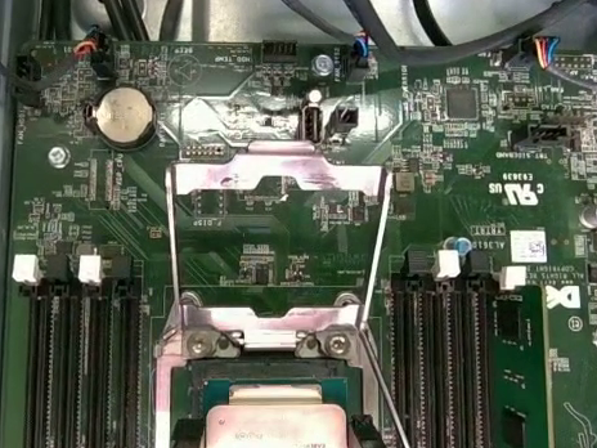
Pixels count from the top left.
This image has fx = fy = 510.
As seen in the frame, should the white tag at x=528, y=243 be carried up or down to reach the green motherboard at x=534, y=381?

Down.

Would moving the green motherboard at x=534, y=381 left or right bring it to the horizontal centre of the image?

Left.

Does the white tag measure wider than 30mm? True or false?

False.

